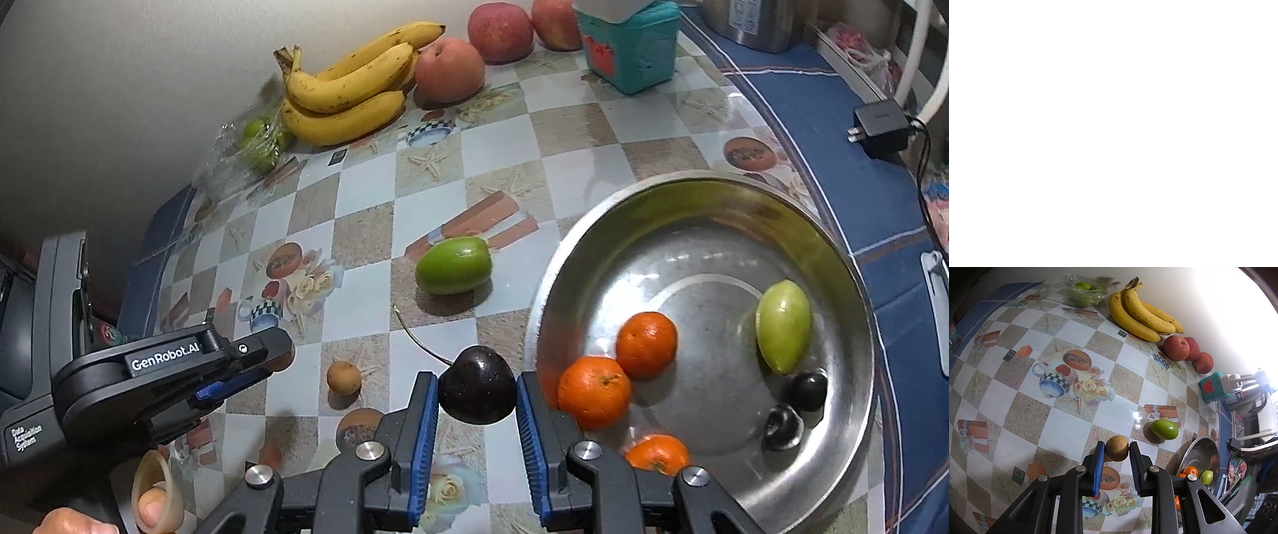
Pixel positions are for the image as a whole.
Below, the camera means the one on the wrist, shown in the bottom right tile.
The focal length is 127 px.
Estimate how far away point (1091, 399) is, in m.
0.195
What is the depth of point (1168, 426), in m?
0.204
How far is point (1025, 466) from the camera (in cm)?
13.4
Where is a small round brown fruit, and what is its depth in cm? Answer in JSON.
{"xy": [1116, 448], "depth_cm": 11.6}
